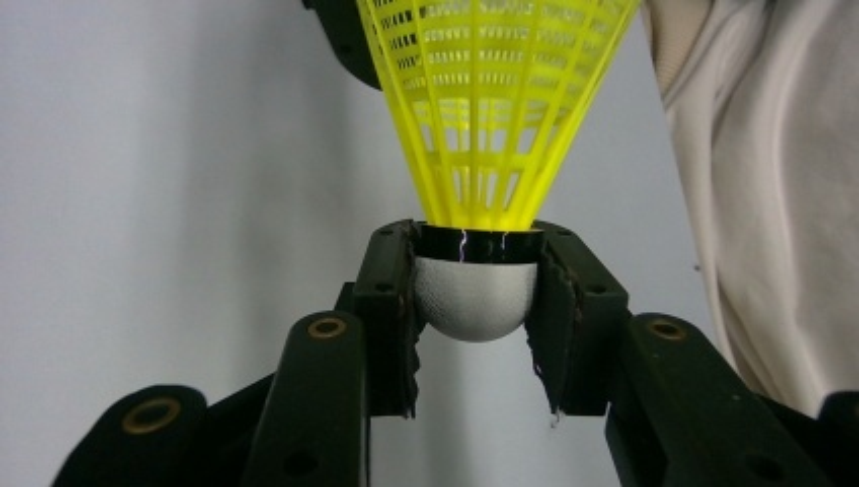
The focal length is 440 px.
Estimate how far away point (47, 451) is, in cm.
19.2
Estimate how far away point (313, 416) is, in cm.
5.4
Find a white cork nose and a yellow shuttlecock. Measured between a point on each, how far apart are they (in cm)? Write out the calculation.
White cork nose: at (475, 297), depth ≈ 8.8 cm
Yellow shuttlecock: at (491, 65), depth ≈ 7.3 cm
Difference in the image plane ≈ 4.0 cm
Depth difference = 8.8 - 7.3 = 1.5 cm
Total distance = √(difference in the image plane² + depth difference²) = √(4.0² + 1.5²) = 4.3 cm
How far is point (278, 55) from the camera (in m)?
0.228
